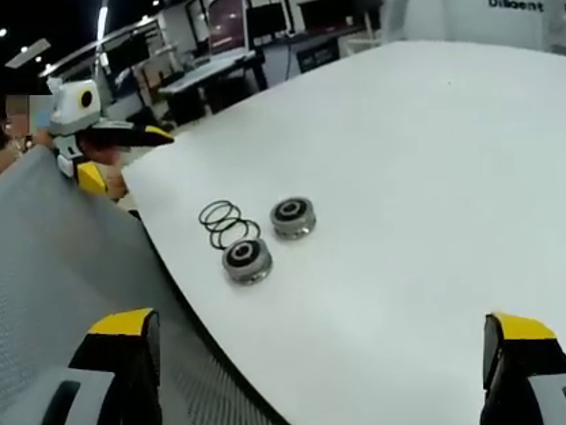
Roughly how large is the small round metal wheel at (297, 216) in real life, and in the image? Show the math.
True span ~ 3.9 cm
Edge pixels: (272, 225), (314, 211)
Apparent span = sqrt((314 - 272)**2 + (225 - 211)**2) = 44 px
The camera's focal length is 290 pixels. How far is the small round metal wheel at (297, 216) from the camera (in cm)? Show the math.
Distance from the camera = focal length * true span / apparent span = 290 * 3.9 / 44 = 25.7 cm
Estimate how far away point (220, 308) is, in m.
0.199
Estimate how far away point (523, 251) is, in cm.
18.2
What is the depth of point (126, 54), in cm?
264.5
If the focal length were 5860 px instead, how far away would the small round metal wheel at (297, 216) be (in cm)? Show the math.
Distance from the camera = focal length * true span / apparent span = 5860 * 3.9 / 44 = 519.4 cm
